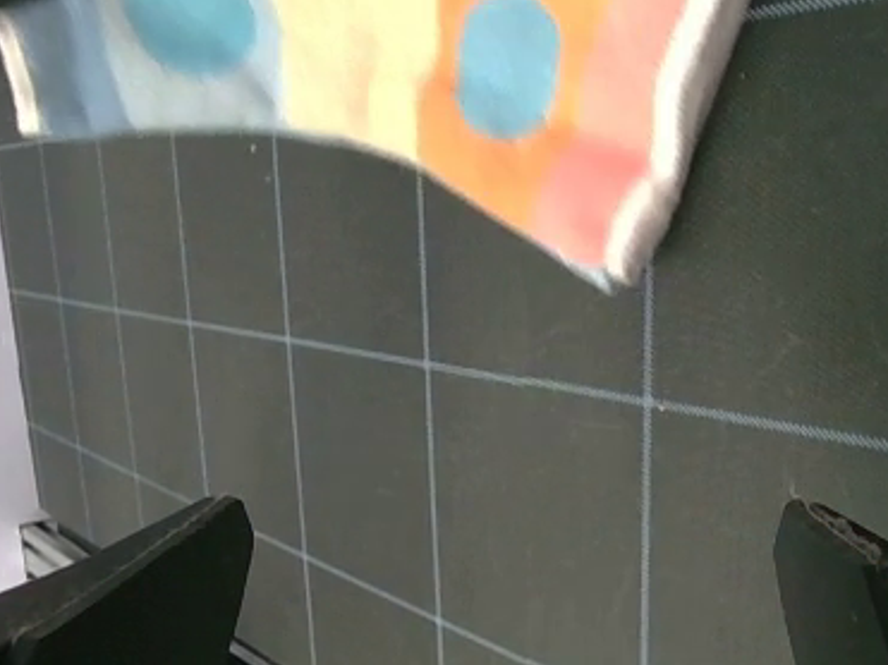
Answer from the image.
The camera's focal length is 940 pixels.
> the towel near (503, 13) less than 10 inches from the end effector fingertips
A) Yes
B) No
A
